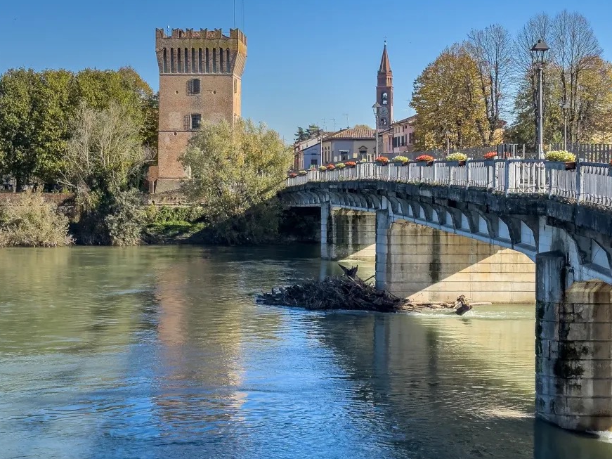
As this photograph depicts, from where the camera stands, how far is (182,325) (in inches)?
1324

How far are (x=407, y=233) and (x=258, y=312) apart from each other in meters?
6.78

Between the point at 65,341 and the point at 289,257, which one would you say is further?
the point at 289,257

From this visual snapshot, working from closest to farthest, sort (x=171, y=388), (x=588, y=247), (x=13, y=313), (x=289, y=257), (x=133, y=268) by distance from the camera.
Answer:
(x=588, y=247)
(x=171, y=388)
(x=13, y=313)
(x=133, y=268)
(x=289, y=257)

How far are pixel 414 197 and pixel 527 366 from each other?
29.4ft

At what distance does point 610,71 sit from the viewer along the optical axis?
2387 inches

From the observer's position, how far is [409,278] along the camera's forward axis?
126ft

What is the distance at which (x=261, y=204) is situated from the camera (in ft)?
251

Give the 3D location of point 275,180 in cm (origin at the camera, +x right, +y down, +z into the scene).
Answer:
(-245, -390, 7786)

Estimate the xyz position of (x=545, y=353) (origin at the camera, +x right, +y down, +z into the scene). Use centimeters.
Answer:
(457, 236, 1865)

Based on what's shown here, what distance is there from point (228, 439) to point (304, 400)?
3.67 m

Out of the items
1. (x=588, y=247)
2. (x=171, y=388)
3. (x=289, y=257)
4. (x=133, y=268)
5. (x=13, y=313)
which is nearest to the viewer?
(x=588, y=247)

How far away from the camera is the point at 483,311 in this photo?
117ft

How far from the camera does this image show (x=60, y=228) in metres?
75.4

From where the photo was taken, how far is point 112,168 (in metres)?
79.1

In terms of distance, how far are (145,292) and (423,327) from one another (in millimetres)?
15535

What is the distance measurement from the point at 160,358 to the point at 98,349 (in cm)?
236

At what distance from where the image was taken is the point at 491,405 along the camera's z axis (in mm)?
21348

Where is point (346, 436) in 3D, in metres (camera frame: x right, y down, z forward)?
(0.78, 4.05, 19.19)

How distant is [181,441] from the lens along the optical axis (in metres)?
18.7

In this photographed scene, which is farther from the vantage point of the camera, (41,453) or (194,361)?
(194,361)

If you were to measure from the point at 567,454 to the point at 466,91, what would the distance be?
4923cm

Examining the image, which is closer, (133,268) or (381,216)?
(381,216)
